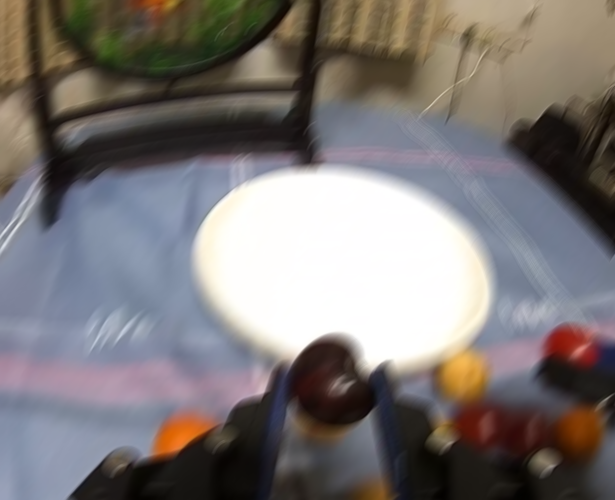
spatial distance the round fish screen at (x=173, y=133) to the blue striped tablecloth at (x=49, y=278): 23.3 cm
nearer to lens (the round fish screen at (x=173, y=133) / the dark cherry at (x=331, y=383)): the dark cherry
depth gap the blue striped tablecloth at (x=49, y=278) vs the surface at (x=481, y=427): 9.5 cm
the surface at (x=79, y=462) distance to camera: 15.3 cm
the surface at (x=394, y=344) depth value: 24.6 cm
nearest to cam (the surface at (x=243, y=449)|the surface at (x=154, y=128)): the surface at (x=243, y=449)
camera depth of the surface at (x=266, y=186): 35.7 cm
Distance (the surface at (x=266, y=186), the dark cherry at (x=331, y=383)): 28.1 cm
